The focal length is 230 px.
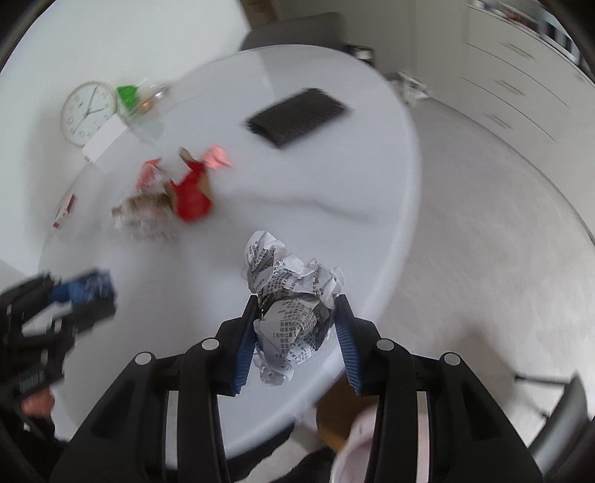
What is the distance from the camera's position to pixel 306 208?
240 millimetres

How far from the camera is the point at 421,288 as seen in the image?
0.850m

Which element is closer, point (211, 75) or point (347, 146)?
point (347, 146)

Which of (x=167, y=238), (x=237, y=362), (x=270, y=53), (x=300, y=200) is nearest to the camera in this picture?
(x=237, y=362)

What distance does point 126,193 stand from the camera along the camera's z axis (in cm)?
36.4

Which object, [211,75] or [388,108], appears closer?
[388,108]

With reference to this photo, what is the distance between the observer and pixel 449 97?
1.176 m

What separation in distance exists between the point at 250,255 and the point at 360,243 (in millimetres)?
128

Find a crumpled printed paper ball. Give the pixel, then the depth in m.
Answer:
(289, 293), 0.103 m

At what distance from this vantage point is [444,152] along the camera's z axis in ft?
3.636

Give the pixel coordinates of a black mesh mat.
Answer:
(299, 115)

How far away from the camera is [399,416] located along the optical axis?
4.4cm

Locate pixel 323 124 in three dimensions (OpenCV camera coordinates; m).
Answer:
(0.038, -0.173, 0.295)

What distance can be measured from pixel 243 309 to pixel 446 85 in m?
1.907

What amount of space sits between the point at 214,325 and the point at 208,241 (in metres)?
0.098

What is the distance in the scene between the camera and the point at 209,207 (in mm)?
254

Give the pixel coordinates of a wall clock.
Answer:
[89,113]

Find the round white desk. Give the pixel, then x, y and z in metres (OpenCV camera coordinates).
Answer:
[371, 156], at (0.090, -0.107, 0.253)

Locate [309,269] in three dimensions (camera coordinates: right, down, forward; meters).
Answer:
(0.006, 0.011, 0.110)

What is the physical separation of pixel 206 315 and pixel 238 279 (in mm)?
51

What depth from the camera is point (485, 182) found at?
3.146ft
